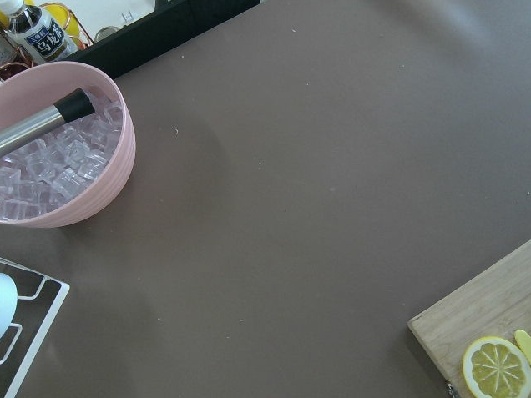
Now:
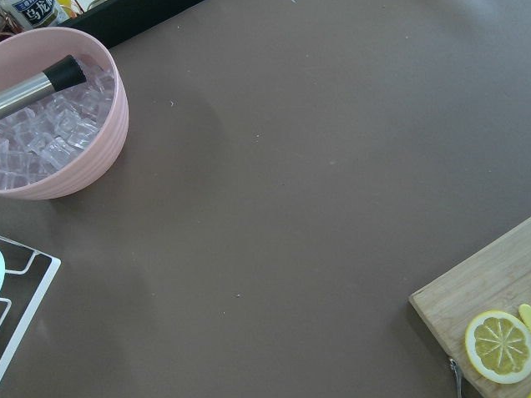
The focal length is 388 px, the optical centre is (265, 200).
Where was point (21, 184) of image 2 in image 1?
[32, 214]
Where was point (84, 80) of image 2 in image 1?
[93, 111]
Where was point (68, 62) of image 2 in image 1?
[78, 94]
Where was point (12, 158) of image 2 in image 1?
[24, 188]
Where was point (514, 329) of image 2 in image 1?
[510, 355]
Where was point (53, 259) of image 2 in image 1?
[63, 284]
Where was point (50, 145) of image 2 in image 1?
[60, 176]
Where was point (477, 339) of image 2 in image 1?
[475, 364]
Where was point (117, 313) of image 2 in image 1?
[124, 338]
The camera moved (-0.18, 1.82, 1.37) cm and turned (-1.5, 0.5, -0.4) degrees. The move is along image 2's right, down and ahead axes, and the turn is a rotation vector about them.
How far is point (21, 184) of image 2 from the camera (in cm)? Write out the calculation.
In image 1: (32, 214)
Lens distortion: small
Without the rotation = (32, 214) rotated by (1.5, -0.5, 0.4) degrees = (27, 202)
Shift in y = 202 - 184 = 18 px
Pixels from centre = 202 - 200 = 2 px
Depth = (focal length × move down - pixels from centre × move ahead) / shift = (388 × 1.82 - 2 × 1.37) / 18 = (706.16 - 2.74) / 18 = 703.42 / 18 = 39.1 cm
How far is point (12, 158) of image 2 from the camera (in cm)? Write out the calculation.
In image 1: (24, 188)
Lens distortion: small
Without the rotation = (24, 188) rotated by (1.5, -0.5, 0.4) degrees = (19, 176)
Shift in y = 176 - 158 = 18 px
Pixels from centre = 176 - 200 = -24 px
Depth = (focal length × move down - pixels from centre × move ahead) / shift = (388 × 1.82 - (-24) × 1.37) / 18 = (706.16 - (-32.88)) / 18 = 739.04 / 18 = 41.1 cm
